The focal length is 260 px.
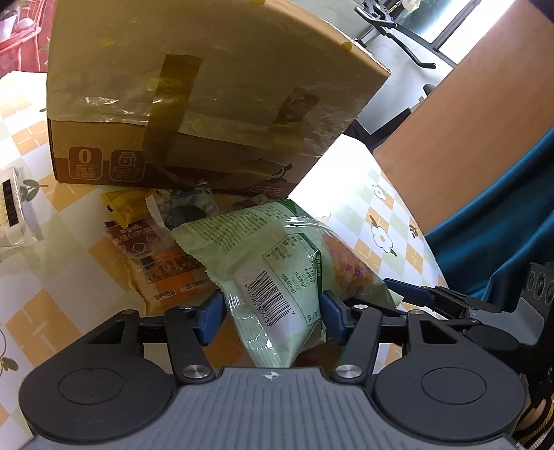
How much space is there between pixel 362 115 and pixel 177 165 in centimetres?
150.2

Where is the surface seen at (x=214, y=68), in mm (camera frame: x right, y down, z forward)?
(-41, -114, 147)

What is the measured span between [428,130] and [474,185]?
19.4 cm

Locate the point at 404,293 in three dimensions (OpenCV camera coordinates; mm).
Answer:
(119, 54, 212)

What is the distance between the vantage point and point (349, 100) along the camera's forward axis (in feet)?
0.67

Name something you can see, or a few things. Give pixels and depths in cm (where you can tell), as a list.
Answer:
- box (194,97): 16.0 cm
- orange-brown pack (163,267): 18.3 cm
- yellow sachet (126,206): 19.5 cm
- green bag (277,273): 12.4 cm
- table (52,277)
- bluish wrapper (192,209): 22.6 cm

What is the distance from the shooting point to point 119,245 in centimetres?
17.3

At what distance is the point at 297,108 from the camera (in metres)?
0.20

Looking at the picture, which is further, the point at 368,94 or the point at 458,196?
the point at 458,196

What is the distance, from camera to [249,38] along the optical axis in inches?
5.29

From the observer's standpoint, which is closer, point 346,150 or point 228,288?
point 228,288

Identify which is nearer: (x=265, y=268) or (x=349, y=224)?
(x=265, y=268)

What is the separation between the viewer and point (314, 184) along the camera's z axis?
35.9cm

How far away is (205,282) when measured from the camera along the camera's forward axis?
0.20m

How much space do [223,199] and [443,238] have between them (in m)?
0.51

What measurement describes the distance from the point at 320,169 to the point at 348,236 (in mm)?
130

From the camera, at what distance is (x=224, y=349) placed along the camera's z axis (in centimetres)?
17.4

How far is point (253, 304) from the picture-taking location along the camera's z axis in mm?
117
